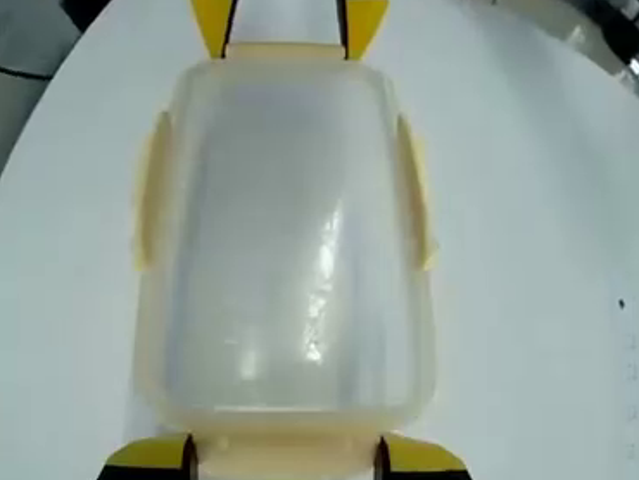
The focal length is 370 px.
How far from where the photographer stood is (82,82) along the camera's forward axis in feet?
0.860

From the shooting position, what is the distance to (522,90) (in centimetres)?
37.9

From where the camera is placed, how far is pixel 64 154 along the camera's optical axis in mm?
230

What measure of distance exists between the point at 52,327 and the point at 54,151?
144mm

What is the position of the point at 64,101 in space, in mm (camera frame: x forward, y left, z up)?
(251, 221, 132)

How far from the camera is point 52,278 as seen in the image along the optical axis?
0.633 feet

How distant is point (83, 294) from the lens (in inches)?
7.66

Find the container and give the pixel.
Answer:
(285,246)

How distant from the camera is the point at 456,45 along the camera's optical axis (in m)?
0.384

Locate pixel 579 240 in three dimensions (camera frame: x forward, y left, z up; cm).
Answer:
(29.9, -26.2, 0.7)

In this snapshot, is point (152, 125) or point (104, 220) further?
point (152, 125)

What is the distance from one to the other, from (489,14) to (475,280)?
48.1 cm

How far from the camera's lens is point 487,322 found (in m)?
0.242

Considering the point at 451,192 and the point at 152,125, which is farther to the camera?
the point at 451,192

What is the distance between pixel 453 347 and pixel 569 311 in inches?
5.34

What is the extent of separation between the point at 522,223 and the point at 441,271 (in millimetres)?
107

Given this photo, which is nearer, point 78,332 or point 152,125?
point 78,332

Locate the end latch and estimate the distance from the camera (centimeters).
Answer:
(285, 456), 10.0 centimeters

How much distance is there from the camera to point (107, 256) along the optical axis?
208 millimetres
